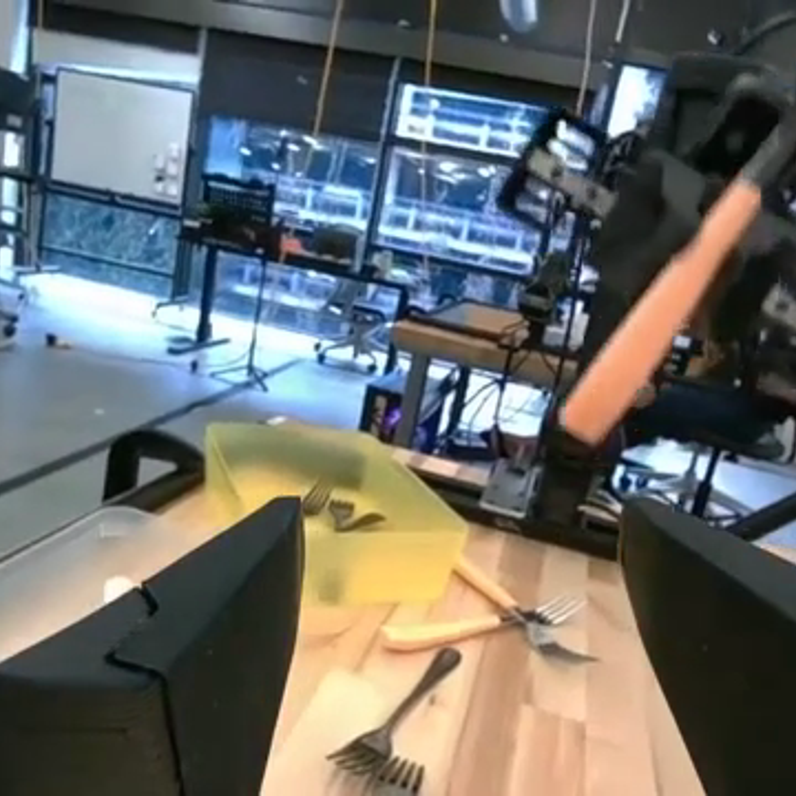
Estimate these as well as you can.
required lateral move for the orange-handled fork at pixel [653, 310]: right
remaining gripper advance to the orange-handled fork at pixel [653, 310]: 0.165 meters
